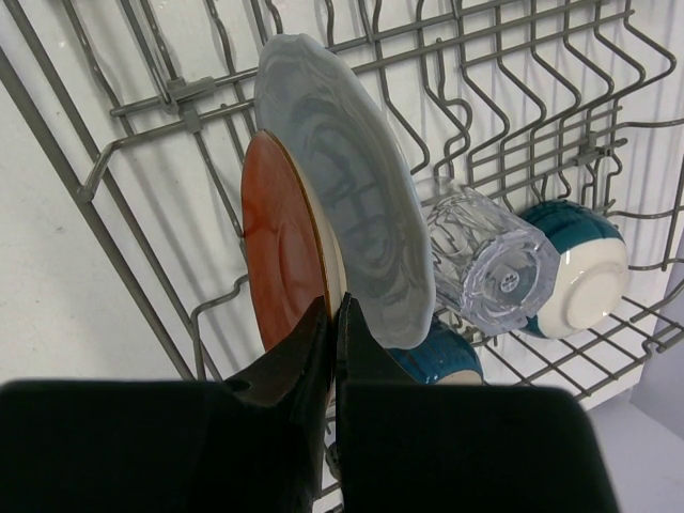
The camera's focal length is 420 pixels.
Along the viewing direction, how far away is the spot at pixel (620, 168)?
357 mm

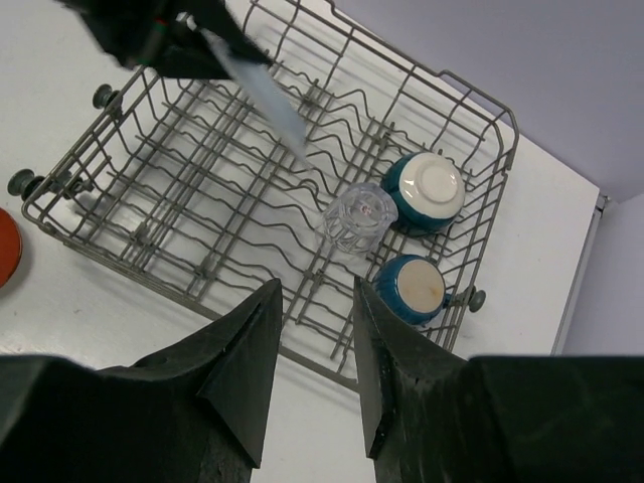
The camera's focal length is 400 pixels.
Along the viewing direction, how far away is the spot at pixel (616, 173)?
635 mm

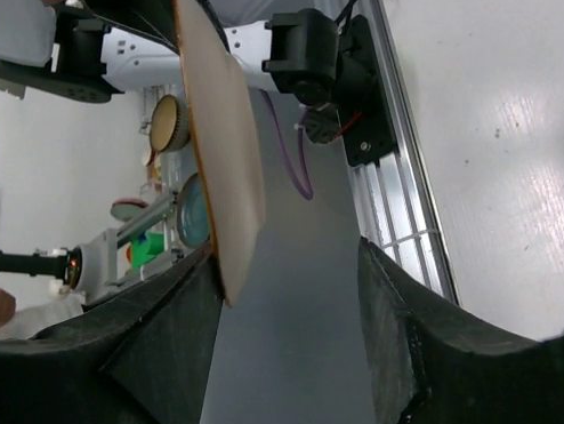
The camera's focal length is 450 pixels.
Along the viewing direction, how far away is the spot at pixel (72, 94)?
521 mm

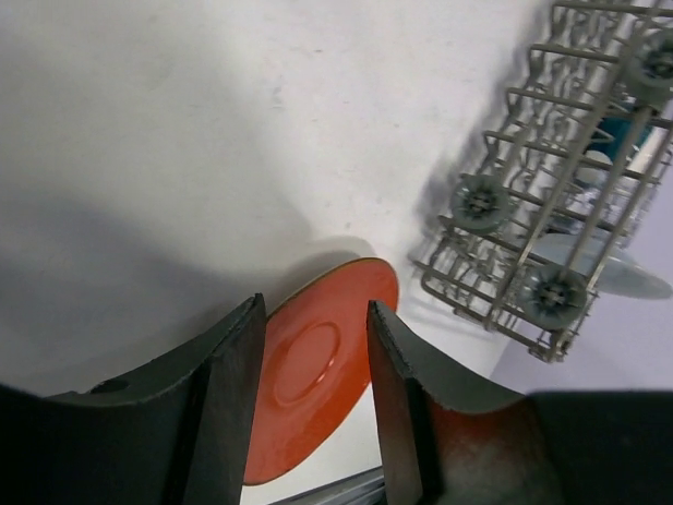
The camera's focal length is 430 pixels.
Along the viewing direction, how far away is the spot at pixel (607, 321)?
768 mm

